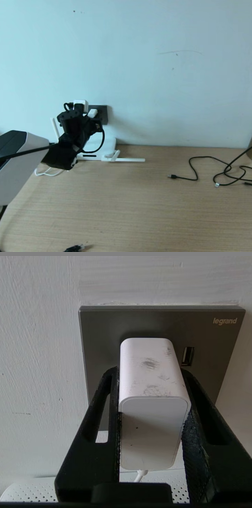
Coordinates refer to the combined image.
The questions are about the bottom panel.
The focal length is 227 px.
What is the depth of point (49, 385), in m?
0.15
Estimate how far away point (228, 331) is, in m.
0.12
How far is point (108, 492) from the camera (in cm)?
6.1
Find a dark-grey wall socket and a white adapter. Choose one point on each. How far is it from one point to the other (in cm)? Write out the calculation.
Dark-grey wall socket: at (100, 333), depth ≈ 12.2 cm
White adapter: at (149, 367), depth ≈ 10.6 cm
Offset across the image ≈ 3.2 cm
Depth offset = 12.2 − 10.6 = 1.6 cm
Total distance = √(offset across the image² + depth offset²) = √(3.2² + 1.6²) = 3.6 cm
